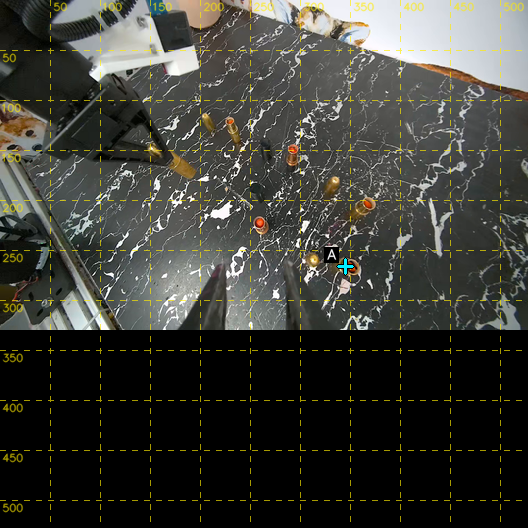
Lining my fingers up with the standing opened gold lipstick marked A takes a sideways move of 12 cm to the right.
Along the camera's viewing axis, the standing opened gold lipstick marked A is 25 cm out.
